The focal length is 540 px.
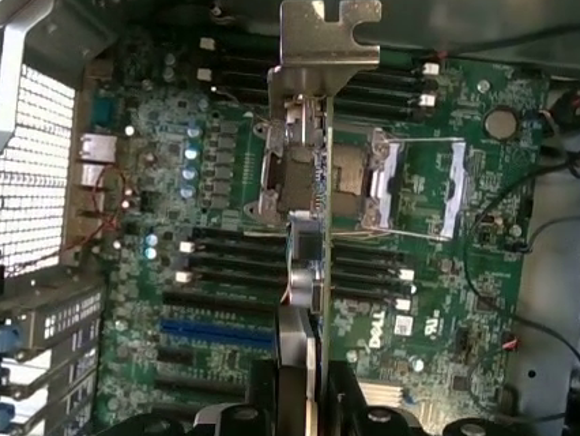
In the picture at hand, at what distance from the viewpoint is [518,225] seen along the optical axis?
1.209 ft

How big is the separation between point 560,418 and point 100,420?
320 millimetres

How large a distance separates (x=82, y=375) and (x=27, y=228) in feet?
0.390

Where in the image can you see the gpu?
(313,296)

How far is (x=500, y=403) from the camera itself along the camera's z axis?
378mm

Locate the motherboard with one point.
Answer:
(437,241)

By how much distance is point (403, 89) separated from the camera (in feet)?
1.192

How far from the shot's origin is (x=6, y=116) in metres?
0.234

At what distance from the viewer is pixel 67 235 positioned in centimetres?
33.9

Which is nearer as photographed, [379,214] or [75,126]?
[75,126]

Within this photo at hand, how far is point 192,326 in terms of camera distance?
369 millimetres

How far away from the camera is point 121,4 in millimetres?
315

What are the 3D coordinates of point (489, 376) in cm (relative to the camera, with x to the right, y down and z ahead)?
(13.7, 11.0, 37.3)

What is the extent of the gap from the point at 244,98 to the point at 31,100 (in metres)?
0.140

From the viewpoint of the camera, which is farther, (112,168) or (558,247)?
(558,247)

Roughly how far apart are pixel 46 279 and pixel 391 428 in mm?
266

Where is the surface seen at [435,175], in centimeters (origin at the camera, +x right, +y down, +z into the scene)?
(9.8, -2.9, 36.9)

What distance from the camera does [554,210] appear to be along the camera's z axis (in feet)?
1.246

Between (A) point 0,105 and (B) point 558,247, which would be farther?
(B) point 558,247
